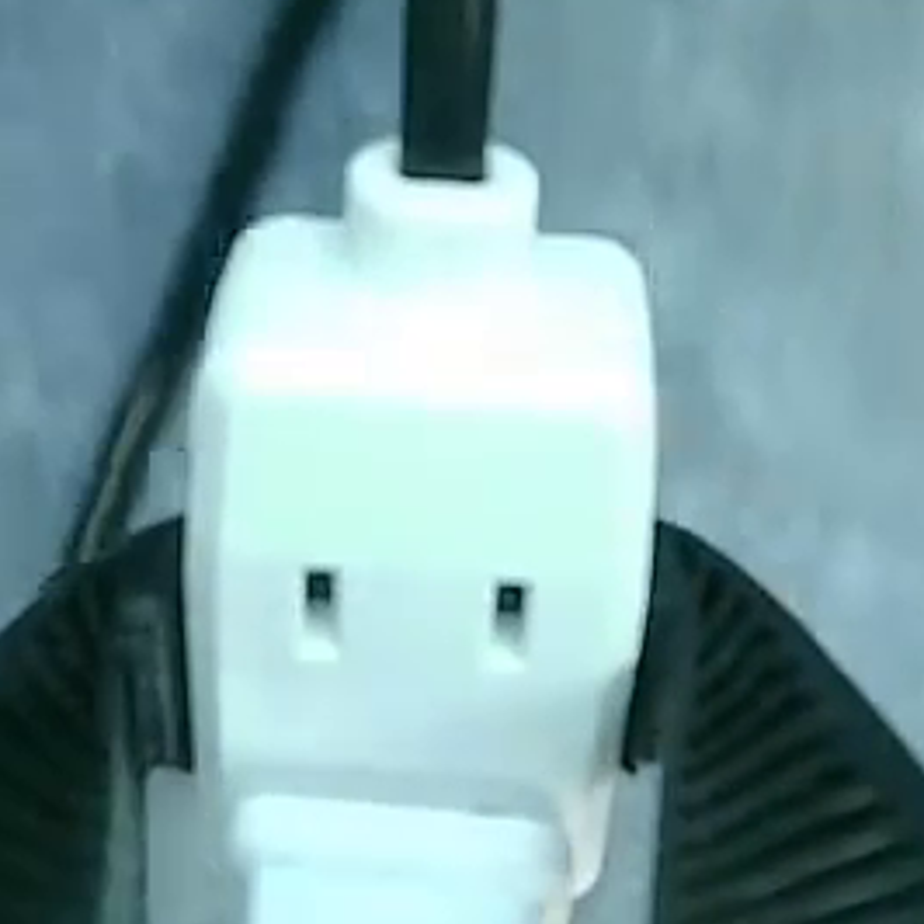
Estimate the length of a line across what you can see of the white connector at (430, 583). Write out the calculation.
Physical size ≈ 3.2 cm
Opposite edges: (189, 583), (647, 583)
Size in pixels = 647 - 189 = 458 px
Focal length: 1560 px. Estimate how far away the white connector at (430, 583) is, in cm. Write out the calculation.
Distance from the camera = focal length × physical size / size in pixels = 1560 × 3.2 / 458 = 10.9 cm
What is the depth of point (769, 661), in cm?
10.9
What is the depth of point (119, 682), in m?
0.11
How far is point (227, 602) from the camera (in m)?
0.11
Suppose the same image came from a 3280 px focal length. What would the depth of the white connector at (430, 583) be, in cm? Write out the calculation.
Distance from the camera = focal length × physical size / size in pixels = 3280 × 3.2 / 458 = 22.9 cm
